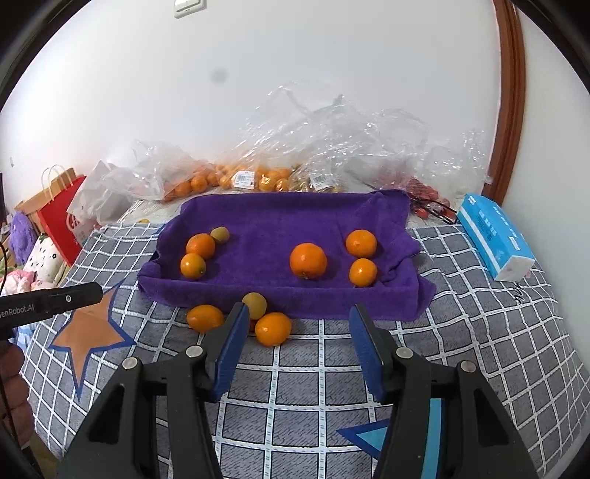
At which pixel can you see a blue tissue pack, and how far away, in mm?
(494, 236), 244 mm

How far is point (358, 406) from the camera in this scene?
157 millimetres

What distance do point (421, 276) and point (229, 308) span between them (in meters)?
0.240

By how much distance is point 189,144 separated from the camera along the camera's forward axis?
19.56 inches

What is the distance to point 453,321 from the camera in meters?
0.205

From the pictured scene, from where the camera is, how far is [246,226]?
358mm

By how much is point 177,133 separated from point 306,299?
1.790 feet

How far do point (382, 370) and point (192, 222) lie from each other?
36.1cm

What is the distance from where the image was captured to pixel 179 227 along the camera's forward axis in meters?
0.321

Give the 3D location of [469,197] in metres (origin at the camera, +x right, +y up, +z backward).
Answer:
(0.296, 0.092, -0.305)

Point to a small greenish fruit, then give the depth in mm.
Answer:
[219, 234], 312 mm

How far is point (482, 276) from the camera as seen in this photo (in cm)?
24.3

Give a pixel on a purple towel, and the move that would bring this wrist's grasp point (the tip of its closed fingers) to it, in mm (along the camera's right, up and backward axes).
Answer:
(280, 221), offset (-31, 83, -237)

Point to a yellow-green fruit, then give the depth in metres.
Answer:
[254,305], 0.206 metres

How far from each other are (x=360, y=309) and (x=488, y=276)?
0.286 m

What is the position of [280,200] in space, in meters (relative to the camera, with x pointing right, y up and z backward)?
(-0.032, 0.083, -0.376)

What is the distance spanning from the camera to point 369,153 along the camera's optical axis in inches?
13.94

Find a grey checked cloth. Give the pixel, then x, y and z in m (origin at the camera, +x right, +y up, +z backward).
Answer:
(479,332), at (0.209, -0.095, -0.189)

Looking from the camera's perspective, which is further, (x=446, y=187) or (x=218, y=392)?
(x=446, y=187)

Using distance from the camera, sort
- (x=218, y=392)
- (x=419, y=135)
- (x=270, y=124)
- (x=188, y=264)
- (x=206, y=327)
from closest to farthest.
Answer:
(x=218, y=392) < (x=206, y=327) < (x=188, y=264) < (x=419, y=135) < (x=270, y=124)

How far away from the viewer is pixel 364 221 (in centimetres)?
33.9

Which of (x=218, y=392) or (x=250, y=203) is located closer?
(x=218, y=392)
